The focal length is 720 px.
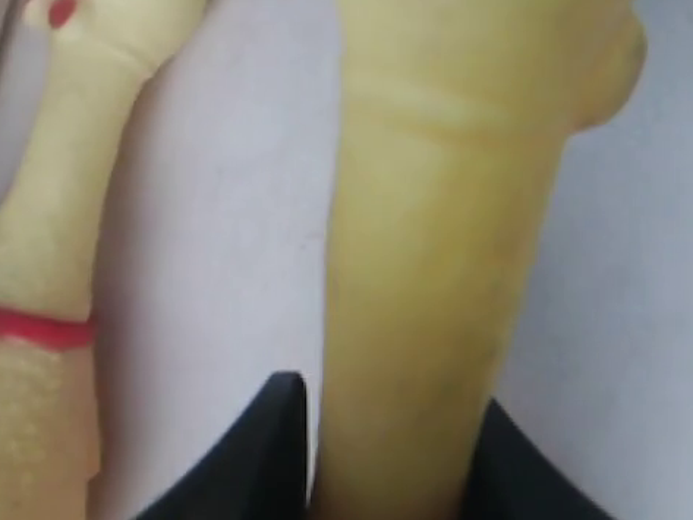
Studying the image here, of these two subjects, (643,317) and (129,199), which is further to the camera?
(129,199)

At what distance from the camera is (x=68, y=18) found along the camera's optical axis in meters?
0.22

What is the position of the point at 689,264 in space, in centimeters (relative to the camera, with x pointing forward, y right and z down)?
(22.2, 10.6, 0.1)

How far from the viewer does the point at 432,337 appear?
3.10 inches

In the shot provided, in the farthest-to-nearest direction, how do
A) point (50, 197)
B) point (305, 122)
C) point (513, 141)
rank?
point (305, 122), point (50, 197), point (513, 141)

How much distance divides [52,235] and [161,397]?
6.9cm

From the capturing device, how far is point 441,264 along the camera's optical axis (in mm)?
76

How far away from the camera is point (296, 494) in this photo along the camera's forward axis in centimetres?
10.4

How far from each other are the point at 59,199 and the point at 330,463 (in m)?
0.16

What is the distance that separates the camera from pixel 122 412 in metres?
0.25

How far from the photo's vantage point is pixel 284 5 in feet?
0.79

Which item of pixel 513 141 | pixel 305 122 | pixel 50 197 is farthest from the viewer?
pixel 305 122

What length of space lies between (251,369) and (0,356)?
7.6 centimetres

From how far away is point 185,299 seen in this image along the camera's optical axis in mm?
248

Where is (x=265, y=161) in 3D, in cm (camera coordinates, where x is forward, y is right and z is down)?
(24.3, -2.7, -3.3)

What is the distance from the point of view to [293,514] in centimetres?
10.4

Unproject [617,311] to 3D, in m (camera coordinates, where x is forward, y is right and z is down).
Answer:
(0.226, 0.085, 0.016)

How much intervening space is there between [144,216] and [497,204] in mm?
195

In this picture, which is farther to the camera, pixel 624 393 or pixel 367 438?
pixel 624 393

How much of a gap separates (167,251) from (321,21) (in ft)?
0.31

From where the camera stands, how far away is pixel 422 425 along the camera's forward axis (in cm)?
8.2

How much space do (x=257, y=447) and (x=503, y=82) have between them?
0.175 feet

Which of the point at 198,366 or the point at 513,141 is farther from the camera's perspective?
the point at 198,366
